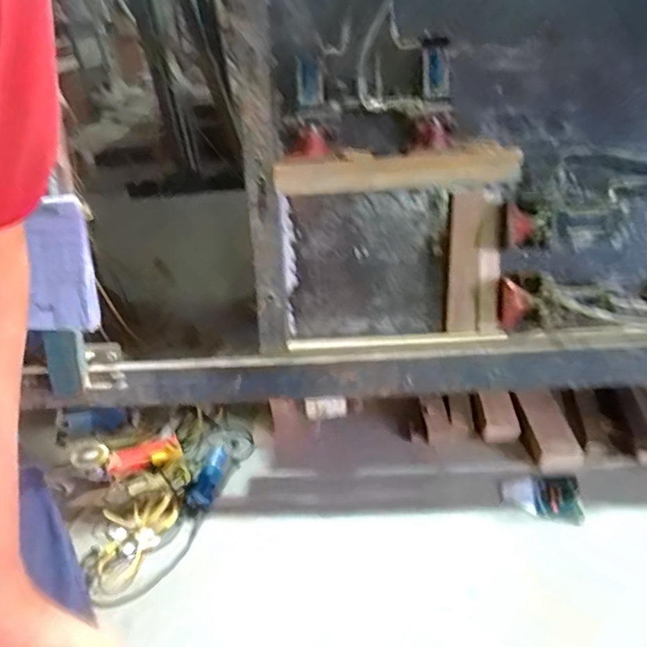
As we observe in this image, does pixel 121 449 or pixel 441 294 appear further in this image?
pixel 121 449

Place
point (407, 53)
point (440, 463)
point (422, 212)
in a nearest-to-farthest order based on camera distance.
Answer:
1. point (407, 53)
2. point (422, 212)
3. point (440, 463)

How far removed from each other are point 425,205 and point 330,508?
829mm

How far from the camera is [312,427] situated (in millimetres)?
1671

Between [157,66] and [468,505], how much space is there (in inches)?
77.82

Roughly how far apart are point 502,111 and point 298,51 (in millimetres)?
478

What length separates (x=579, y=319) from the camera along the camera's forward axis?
1.294 meters

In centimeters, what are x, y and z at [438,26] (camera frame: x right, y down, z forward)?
(24.2, -62.7, 116.9)

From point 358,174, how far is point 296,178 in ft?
0.495

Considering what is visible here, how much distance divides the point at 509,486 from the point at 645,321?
0.531 m

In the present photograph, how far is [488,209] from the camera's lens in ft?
4.406

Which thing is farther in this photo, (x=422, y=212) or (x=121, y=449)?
(x=121, y=449)

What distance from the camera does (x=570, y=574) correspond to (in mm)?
1253

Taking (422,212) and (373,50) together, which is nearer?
(373,50)

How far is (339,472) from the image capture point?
1604 millimetres

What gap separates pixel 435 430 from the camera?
1.596 m

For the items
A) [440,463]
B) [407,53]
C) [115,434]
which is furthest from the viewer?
[115,434]

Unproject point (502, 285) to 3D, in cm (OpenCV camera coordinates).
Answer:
(43.4, -9.2, 134.4)

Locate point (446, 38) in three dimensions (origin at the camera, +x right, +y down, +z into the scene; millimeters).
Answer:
(258, -600, 1167)

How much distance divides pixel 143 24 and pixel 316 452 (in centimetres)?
170.6

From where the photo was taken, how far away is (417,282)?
1.436 metres

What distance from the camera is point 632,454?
1.411m

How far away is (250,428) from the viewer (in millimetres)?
1715
